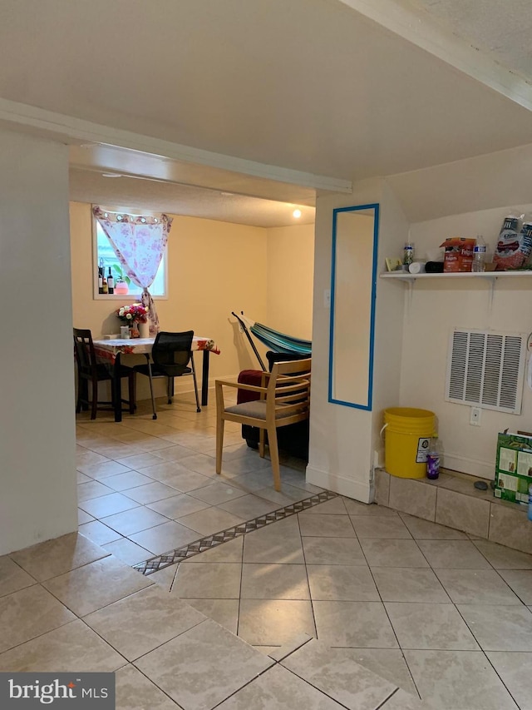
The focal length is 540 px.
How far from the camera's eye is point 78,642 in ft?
5.66

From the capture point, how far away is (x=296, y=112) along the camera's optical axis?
1.99 m

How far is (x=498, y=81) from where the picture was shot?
1.75 m

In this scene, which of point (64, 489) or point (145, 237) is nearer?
point (64, 489)

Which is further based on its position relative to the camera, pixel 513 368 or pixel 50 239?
pixel 513 368

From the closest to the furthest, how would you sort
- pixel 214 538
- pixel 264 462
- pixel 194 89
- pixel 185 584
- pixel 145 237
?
pixel 194 89 → pixel 185 584 → pixel 214 538 → pixel 264 462 → pixel 145 237

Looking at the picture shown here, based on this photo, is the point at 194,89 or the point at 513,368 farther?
the point at 513,368

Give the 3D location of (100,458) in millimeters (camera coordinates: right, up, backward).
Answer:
(-1204, -752, -3920)

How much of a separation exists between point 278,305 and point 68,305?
4.56 metres

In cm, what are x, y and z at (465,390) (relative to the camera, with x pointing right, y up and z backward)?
(114, -20, -307)

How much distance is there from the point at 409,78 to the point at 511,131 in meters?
0.75

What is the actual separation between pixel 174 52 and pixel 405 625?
2.09 m

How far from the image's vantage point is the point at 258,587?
226 centimetres

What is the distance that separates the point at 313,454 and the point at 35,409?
179 centimetres

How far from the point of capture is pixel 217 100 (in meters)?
1.88

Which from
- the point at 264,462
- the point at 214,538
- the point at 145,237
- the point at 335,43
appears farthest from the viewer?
the point at 145,237

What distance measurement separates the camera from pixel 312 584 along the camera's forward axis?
7.54ft

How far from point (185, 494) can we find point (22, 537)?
3.56 feet

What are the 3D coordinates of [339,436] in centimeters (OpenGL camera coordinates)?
(46, -51, -334)

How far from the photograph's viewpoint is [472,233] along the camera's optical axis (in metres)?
2.97

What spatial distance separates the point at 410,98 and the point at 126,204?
12.1 ft

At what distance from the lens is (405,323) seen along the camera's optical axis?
130 inches

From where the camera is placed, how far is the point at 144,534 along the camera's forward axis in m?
2.70
